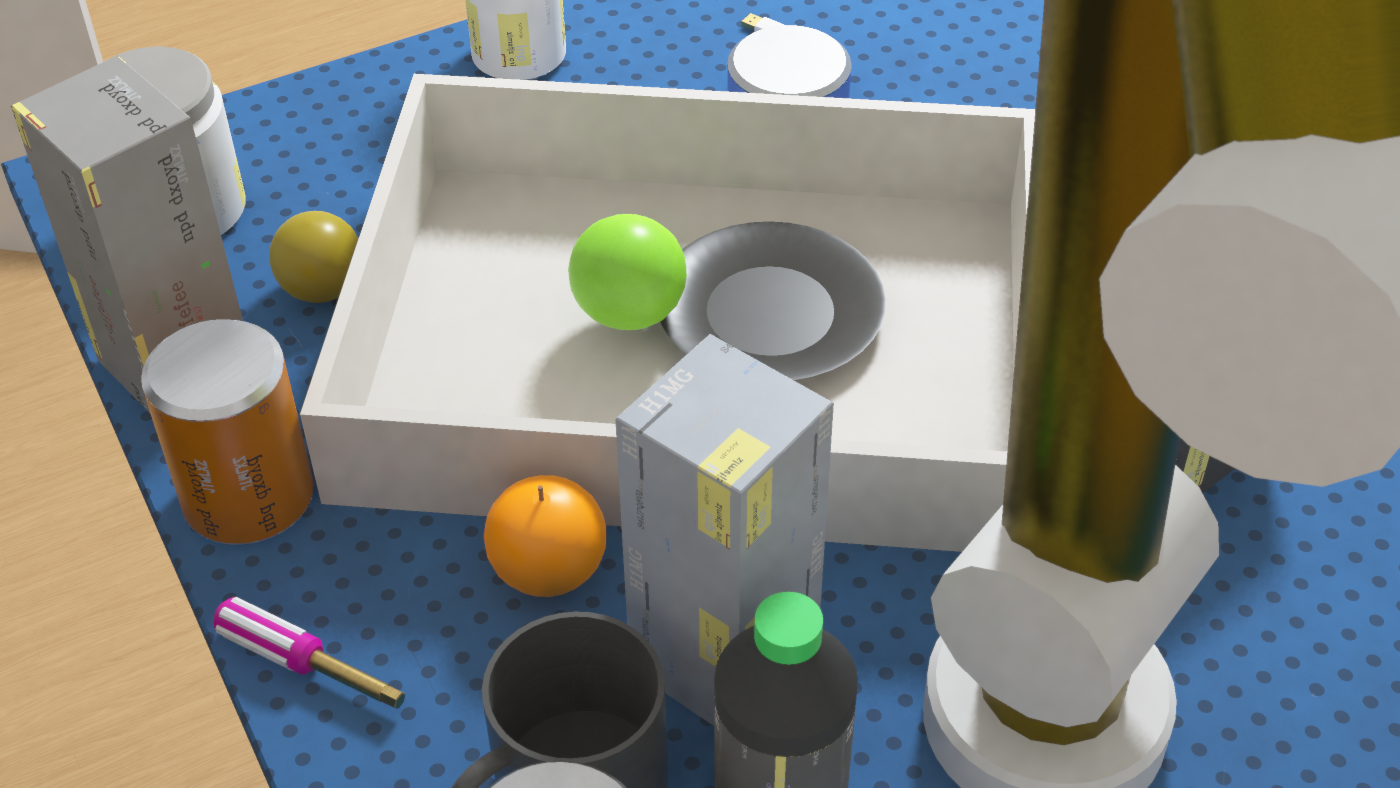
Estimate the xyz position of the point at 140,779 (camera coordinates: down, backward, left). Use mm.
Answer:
(403, -1977, 586)

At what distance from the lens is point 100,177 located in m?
0.98

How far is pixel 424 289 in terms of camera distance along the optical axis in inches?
46.69

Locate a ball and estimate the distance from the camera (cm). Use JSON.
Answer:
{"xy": [312, 255], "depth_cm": 114.2}

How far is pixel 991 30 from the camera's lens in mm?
1373

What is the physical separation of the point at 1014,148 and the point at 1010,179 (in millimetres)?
26

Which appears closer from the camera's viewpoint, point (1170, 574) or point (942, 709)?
point (1170, 574)

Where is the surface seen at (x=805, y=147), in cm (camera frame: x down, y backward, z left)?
(-15.9, -122.0, -6.8)

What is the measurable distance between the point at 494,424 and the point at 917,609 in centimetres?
24.8

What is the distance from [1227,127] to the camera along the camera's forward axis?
0.52 meters

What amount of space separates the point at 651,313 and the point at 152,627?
1.20m

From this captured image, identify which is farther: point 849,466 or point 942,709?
point 849,466

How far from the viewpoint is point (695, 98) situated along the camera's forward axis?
3.938 feet

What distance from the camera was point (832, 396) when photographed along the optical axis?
1.12 metres

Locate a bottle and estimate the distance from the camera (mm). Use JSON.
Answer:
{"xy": [784, 701], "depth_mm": 838}

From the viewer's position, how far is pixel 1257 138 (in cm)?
51.5

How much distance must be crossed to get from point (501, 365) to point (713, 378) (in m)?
0.30

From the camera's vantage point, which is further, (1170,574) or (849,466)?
(849,466)

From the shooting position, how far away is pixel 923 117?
119.3 centimetres
